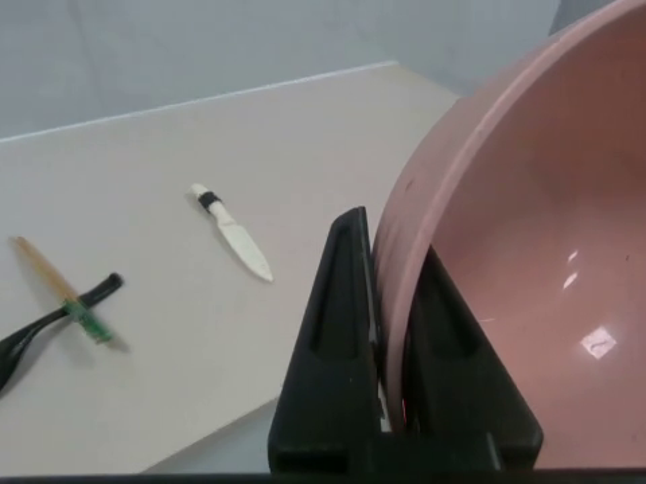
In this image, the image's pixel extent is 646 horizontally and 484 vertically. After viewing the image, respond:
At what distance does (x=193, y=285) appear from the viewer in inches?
18.89

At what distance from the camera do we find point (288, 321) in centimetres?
45.0

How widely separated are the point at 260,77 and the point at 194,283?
1.704 ft

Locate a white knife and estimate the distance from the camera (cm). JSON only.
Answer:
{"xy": [234, 234], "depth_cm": 53.1}

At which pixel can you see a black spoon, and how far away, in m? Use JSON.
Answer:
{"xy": [15, 356], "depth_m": 0.380}

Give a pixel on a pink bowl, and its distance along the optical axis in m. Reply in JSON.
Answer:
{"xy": [587, 242], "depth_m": 0.147}

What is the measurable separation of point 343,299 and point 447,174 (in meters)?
0.031

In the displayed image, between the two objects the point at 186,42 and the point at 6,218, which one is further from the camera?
the point at 186,42

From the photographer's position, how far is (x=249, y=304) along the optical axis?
465mm

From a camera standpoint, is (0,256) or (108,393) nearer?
(108,393)

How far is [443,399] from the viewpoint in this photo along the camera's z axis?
0.068 metres

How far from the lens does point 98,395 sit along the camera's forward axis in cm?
37.8

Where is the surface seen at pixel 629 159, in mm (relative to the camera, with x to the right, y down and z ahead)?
(96, -26, 134)

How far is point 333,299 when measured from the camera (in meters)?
0.088

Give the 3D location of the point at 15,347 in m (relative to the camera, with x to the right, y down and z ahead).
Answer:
(-0.259, 0.089, 0.381)

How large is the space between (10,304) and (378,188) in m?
0.464

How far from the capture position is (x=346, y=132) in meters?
0.794

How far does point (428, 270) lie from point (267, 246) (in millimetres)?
454

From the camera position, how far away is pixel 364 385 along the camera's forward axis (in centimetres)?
7.0

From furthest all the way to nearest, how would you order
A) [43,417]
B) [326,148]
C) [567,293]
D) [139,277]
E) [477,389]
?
[326,148] → [139,277] → [43,417] → [567,293] → [477,389]
